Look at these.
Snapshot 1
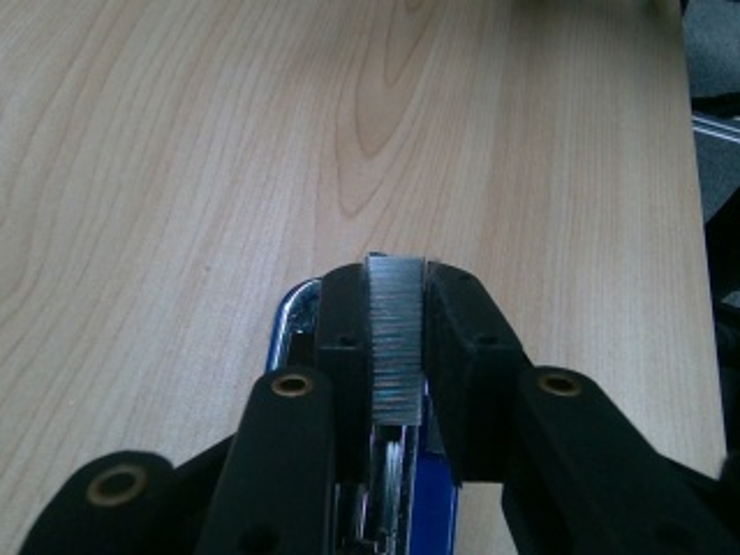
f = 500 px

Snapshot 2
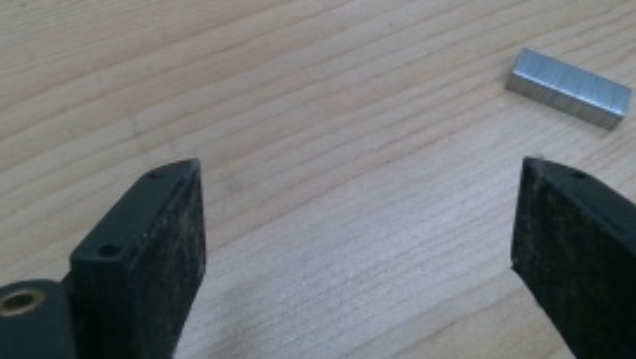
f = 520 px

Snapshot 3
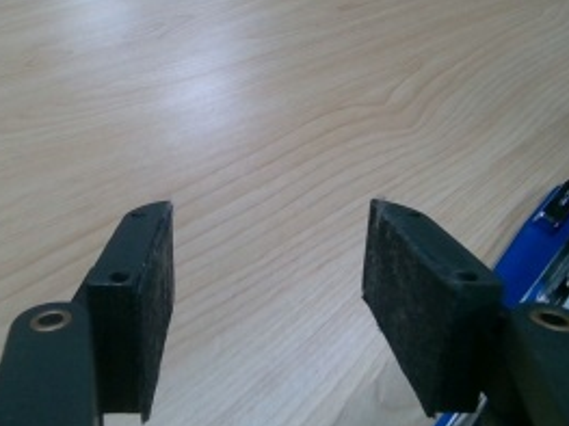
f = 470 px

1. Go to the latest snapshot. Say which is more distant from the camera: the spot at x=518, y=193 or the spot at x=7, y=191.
spot at x=518, y=193
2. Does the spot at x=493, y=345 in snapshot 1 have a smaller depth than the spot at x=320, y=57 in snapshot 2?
yes
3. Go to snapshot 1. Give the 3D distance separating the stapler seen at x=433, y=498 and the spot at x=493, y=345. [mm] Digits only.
49
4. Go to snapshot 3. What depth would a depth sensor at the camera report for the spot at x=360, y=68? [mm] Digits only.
329
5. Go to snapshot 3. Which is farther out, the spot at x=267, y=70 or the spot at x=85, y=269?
spot at x=267, y=70
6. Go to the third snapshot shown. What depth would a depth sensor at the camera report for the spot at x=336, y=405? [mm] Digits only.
173
